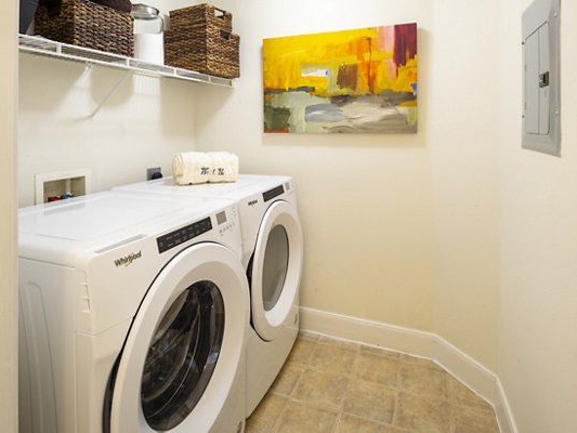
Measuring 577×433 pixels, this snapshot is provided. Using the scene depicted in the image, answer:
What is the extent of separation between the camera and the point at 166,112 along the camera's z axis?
7.12 ft

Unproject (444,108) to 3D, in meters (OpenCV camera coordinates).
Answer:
(0.72, -0.49, 1.78)

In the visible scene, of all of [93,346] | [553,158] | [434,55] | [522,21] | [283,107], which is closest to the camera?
[93,346]

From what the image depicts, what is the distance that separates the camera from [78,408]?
0.83 m

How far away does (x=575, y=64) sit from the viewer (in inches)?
33.5

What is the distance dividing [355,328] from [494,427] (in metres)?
0.80

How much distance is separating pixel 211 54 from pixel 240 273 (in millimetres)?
1204

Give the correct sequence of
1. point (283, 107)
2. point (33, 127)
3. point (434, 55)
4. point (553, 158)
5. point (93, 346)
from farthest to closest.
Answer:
point (283, 107) → point (434, 55) → point (33, 127) → point (553, 158) → point (93, 346)

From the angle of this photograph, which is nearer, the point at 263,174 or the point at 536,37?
the point at 536,37

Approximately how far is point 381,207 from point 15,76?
5.53 feet

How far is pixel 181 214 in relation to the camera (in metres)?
1.15

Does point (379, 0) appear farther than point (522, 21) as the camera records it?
Yes

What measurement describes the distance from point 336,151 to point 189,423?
1433 millimetres

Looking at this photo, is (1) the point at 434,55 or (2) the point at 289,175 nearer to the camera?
(1) the point at 434,55

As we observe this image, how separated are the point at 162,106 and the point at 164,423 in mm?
1590

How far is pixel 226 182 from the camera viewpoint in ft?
6.14

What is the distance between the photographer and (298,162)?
7.16 feet

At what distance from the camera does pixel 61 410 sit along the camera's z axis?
849mm

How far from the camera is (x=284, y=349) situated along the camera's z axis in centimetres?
190

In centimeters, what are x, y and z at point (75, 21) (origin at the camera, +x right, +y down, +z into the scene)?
(-71, -66, 133)

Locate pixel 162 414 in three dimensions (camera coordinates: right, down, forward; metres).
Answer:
(-0.37, 0.59, 1.18)

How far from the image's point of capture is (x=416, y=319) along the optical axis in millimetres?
2026

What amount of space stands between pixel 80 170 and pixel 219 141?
0.86 m
